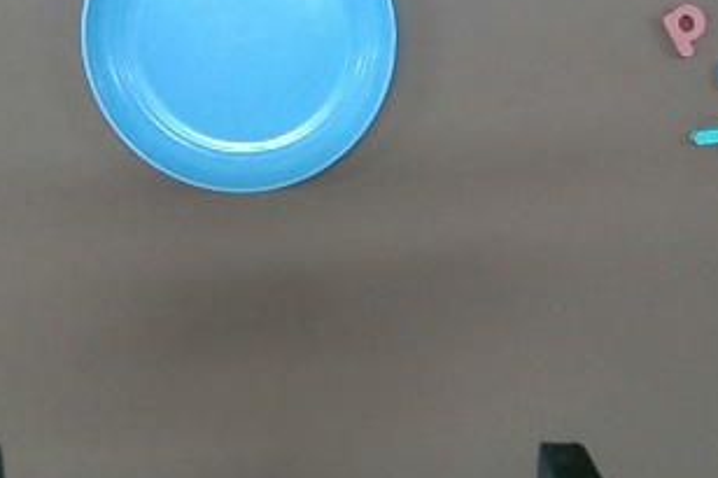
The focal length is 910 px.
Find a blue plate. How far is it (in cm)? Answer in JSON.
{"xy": [236, 38], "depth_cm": 58.9}
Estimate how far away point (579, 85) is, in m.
0.603
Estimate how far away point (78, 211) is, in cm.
60.9
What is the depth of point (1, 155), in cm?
60.2
